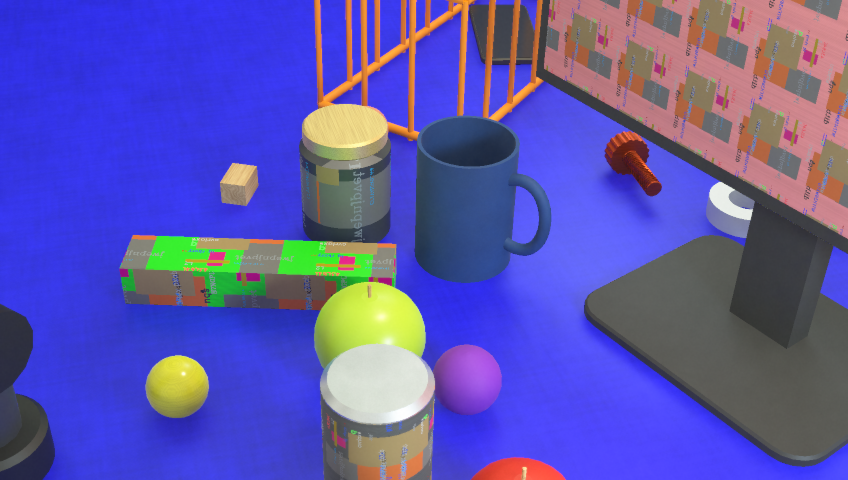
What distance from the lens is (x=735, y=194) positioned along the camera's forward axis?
100.9 cm

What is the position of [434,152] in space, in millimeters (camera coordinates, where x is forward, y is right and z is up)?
(926, 9, 71)

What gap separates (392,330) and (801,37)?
329 millimetres

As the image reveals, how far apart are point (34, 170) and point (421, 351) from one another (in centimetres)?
45.4

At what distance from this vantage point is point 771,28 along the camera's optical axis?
0.745 m

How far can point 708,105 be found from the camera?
0.812 meters

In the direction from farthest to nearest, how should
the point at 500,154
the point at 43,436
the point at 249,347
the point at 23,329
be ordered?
1. the point at 500,154
2. the point at 249,347
3. the point at 43,436
4. the point at 23,329

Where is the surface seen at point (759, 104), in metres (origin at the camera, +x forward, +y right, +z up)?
(0.775, 0.229, 0.092)

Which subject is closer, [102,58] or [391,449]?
[391,449]

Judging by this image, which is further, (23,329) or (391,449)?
(23,329)

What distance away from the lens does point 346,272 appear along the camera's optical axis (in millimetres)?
869

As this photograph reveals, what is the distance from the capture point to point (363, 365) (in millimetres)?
658

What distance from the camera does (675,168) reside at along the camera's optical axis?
3.506 feet

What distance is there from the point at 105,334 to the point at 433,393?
326 millimetres

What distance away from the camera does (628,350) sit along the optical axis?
853 millimetres

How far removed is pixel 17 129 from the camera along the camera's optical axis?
1.100 m

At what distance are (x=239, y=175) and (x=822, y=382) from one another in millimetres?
512
